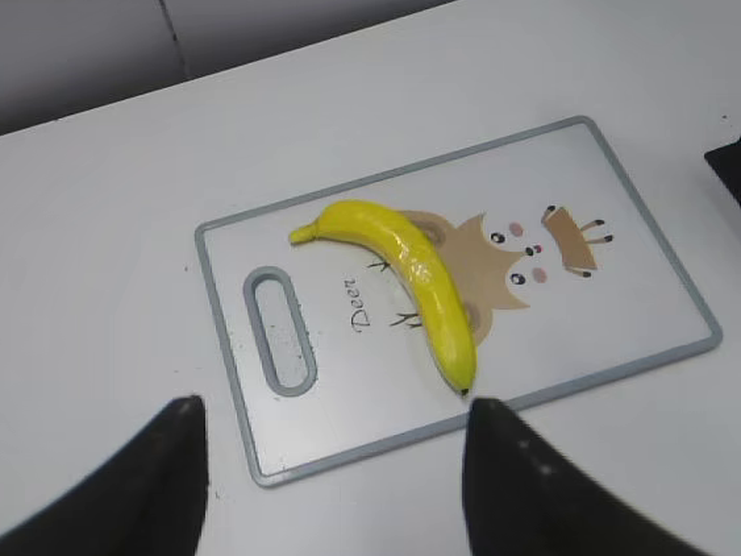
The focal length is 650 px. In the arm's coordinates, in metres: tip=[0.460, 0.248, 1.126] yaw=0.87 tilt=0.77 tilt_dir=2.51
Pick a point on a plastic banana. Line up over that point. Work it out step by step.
Plastic banana: pixel (415, 278)
Going straight down, the gripper lands at: (357, 524)
Offset right in the image ≈ 0.045 m
Offset up in the image ≈ 0.173 m
Image right, in the arm's axes = (cos(yaw), sin(yaw)) = (cos(0.87), sin(0.87)) = (0.645, 0.764)
Image up, in the arm's axes = (-sin(yaw), cos(yaw)) = (-0.764, 0.645)
Move = offset right × image right + offset up × image up = 0.045 × (0.645, 0.764) + 0.173 × (-0.764, 0.645) = (-0.103, 0.146) m
New position = tip + move = (0.460, 0.248) + (-0.103, 0.146) = (0.357, 0.394) m
Distance to move = √((-0.103)² + 0.146²) = 0.179 m
Already lined up (within 0.02 m)? 0.179 ≥ 0.02, so no
